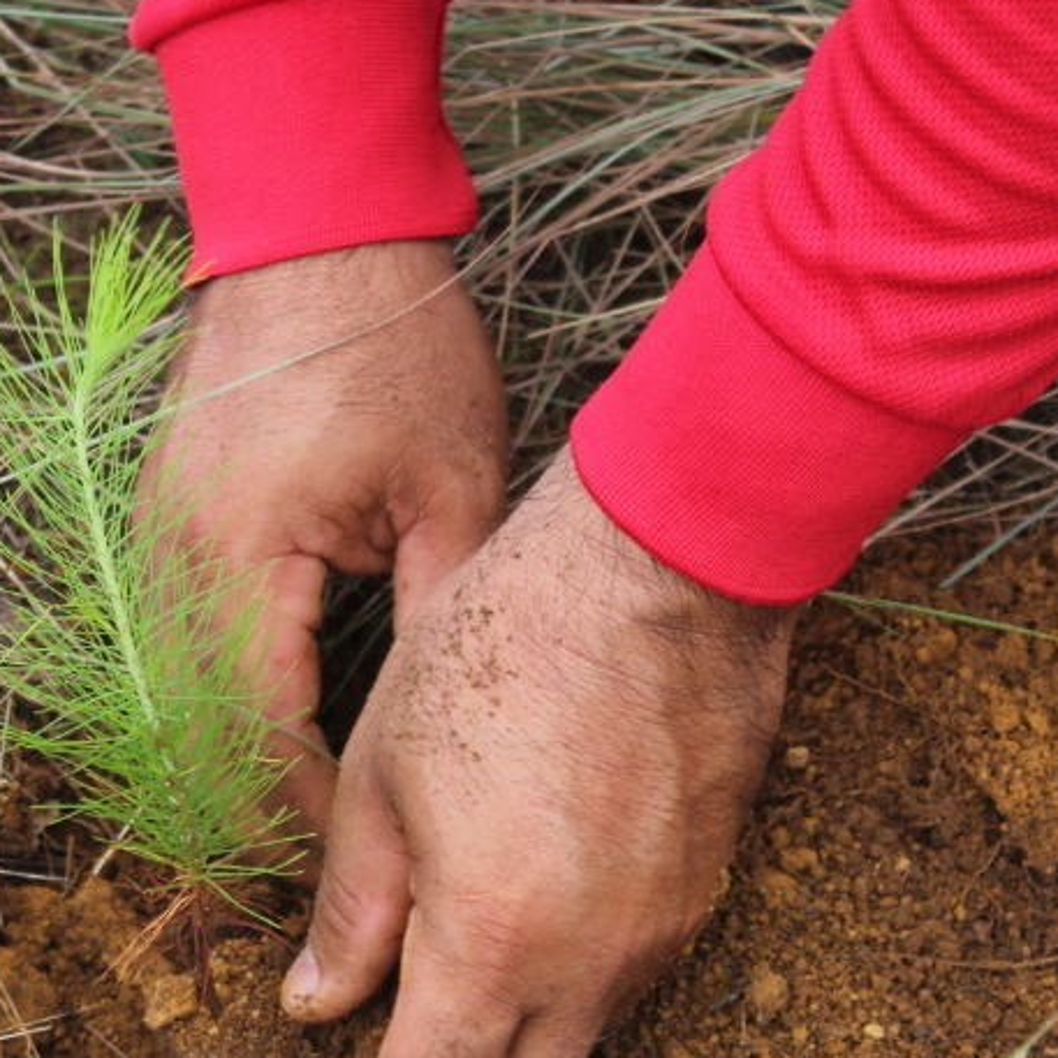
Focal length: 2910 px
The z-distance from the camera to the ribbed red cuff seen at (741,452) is 70 cm.
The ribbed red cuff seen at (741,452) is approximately 7 cm in width.
